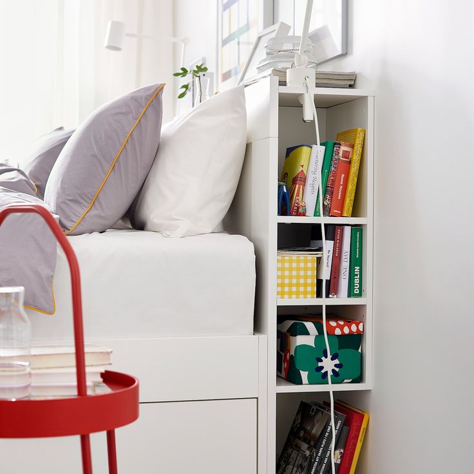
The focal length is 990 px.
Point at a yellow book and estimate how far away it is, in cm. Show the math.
Location: (354, 165)
Opposite edges: (348, 216), (355, 128)
Apparent size = sqrt((355 - 348)^2 + (216 - 128)^2) = 88 px
Actual size: about 23.8 cm
Depth = focal length * actual size / apparent size = 990 * 23.8 / 88 = 267.8 cm
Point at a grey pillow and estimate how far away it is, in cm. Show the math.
Location: (106, 162)
Opposite edges: (64, 228), (155, 85)
Apparent size = sqrt((155 - 64)^2 + (228 - 85)^2) = 169 px
Actual size: about 44.4 cm
Depth = focal length * actual size / apparent size = 990 * 44.4 / 169 = 260.1 cm
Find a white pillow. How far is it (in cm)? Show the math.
Location: (196, 169)
Opposite edges: (162, 233), (241, 86)
Apparent size = sqrt((241 - 162)^2 + (233 - 86)^2) = 167 px
Actual size: about 45.0 cm
Depth = focal length * actual size / apparent size = 990 * 45.0 / 167 = 266.8 cm
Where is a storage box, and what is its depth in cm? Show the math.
Location: (314, 352)
Opposite edges: (277, 350), (360, 350)
Apparent size = 360 - 277 = 83 px
Actual size: about 22.2 cm
Depth = focal length * actual size / apparent size = 990 * 22.2 / 83 = 264.8 cm
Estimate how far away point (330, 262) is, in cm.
266.1
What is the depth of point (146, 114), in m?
2.618
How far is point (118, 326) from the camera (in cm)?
247.1
